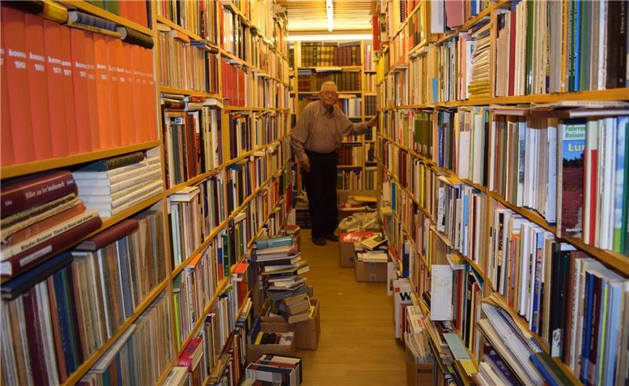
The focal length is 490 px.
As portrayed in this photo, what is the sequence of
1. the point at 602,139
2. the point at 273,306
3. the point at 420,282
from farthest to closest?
the point at 273,306
the point at 420,282
the point at 602,139

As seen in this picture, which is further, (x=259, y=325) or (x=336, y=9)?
(x=336, y=9)

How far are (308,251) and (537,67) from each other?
4.49 m

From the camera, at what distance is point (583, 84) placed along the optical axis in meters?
1.05

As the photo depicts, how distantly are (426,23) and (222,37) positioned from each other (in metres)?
1.13

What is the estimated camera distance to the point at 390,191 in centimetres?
491

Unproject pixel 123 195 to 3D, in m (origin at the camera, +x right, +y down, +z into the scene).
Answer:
(-0.52, 0.01, 1.33)

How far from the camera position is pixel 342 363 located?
126 inches

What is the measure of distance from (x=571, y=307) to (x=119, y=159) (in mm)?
1164

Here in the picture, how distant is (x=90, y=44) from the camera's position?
3.90ft

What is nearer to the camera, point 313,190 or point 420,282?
point 420,282

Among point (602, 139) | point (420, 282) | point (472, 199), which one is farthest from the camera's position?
point (420, 282)

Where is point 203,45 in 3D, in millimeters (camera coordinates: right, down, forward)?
(-490, -648, 2180)

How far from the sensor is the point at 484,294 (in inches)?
69.8

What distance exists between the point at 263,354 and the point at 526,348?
1990mm

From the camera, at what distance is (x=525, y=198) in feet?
4.40

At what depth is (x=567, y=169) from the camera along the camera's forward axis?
1.06 metres

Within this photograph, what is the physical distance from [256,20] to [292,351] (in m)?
2.58

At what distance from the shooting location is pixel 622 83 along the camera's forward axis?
931 mm

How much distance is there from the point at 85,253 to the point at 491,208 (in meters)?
1.24

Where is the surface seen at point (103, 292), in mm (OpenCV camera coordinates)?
(-524, 246, 1229)

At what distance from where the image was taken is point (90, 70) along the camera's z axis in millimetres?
1191

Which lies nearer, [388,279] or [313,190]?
[388,279]
